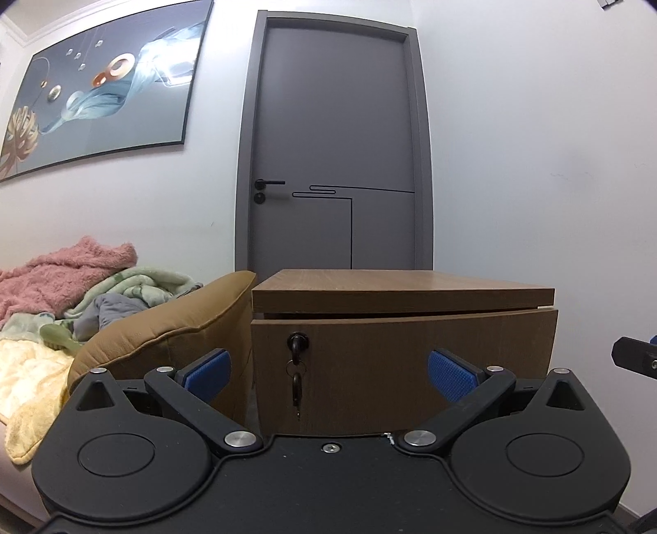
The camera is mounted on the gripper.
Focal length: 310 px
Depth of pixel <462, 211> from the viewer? about 115.7 centimetres
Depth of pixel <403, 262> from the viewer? about 147.1 centimetres
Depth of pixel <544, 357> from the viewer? about 33.3 centimetres
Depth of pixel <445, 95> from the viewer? about 116.6 centimetres
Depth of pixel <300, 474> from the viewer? about 4.9 centimetres
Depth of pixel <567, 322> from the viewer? about 62.8 centimetres
